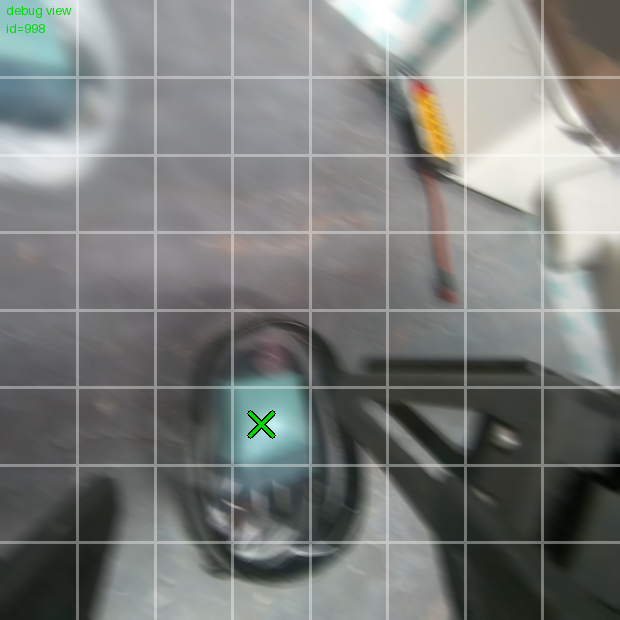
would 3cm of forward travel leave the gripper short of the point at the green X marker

Yes.

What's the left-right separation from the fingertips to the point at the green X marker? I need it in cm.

Left 0.4cm.

